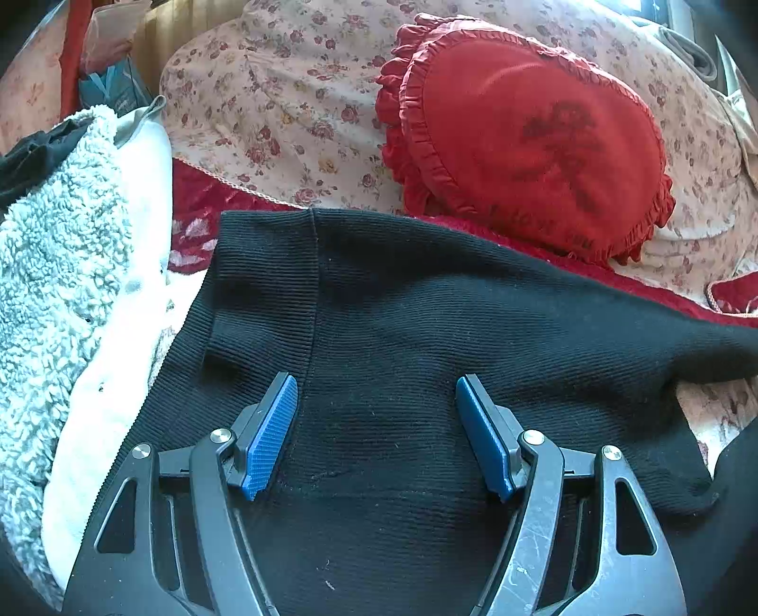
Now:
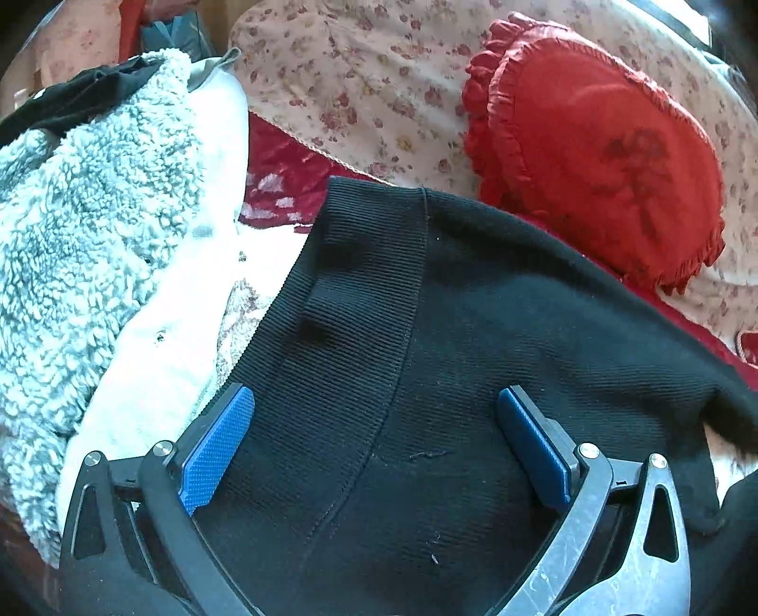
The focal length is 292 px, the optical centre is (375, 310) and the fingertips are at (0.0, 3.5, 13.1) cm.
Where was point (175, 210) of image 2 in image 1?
[106, 269]
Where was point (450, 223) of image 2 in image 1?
[342, 240]
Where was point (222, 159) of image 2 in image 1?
[148, 213]
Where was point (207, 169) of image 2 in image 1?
[133, 225]
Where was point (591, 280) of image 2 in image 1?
[511, 268]
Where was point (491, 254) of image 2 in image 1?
[388, 262]
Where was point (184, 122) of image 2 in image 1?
[110, 182]
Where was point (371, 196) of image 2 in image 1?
[259, 227]
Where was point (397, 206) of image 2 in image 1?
[285, 232]
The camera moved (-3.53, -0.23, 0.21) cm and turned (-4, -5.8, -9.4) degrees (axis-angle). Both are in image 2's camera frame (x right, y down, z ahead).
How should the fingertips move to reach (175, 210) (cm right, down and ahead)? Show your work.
Same point in image 1: (106, 269)
Lens distortion: too large to triangulate
Estimated depth ≈ 15.8 cm
Right of the camera ≈ -13.8 cm
Down from the camera ≈ -6.9 cm
Offset = (right, down, depth) − fingertips = (-13.8, -6.9, 15.8) − (0.0, 3.5, 13.1) = (-13.8, -10.4, 2.7) cm
If I closed now, would that point be between the fingertips? no
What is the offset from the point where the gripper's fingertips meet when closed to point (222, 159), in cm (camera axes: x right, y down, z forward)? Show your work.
Same point in image 1: (148, 213)
Lens distortion: too large to triangulate
Estimated depth ≈ 20.0 cm
Right of the camera ≈ -13.0 cm
Down from the camera ≈ -12.8 cm
Offset = (right, down, depth) − fingertips = (-13.0, -12.8, 20.0) − (0.0, 3.5, 13.1) = (-13.0, -16.3, 6.9) cm
If I closed now, would that point be between the fingertips? no
